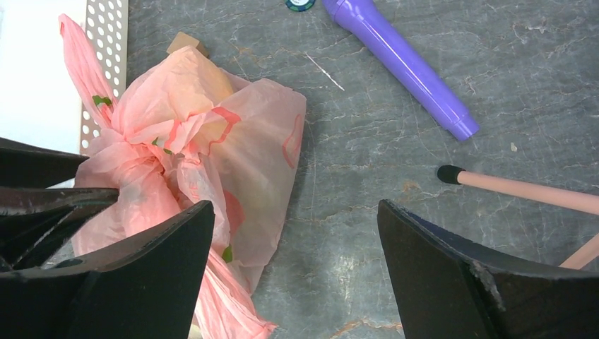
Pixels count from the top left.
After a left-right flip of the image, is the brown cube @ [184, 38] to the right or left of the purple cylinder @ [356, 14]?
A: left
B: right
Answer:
B
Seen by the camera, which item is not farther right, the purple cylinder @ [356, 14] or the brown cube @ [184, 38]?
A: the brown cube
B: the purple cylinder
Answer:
A
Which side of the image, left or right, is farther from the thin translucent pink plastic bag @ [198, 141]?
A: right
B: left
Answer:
A
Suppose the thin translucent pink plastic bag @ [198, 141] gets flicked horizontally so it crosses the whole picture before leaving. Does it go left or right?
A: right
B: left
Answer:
A
